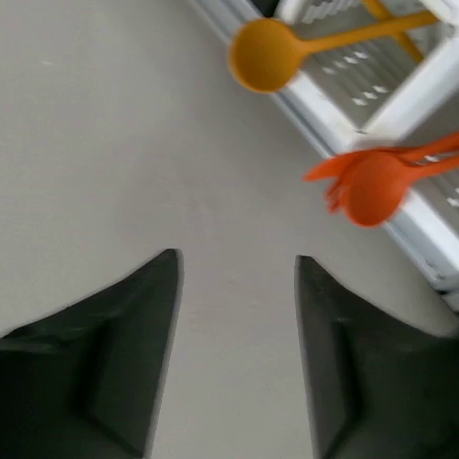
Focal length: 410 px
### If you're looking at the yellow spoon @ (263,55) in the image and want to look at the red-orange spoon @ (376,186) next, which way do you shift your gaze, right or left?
Right.

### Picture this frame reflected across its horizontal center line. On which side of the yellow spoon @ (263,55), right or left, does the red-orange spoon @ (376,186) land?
Right.

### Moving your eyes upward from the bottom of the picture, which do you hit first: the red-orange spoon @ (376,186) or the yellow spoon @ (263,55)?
The red-orange spoon.

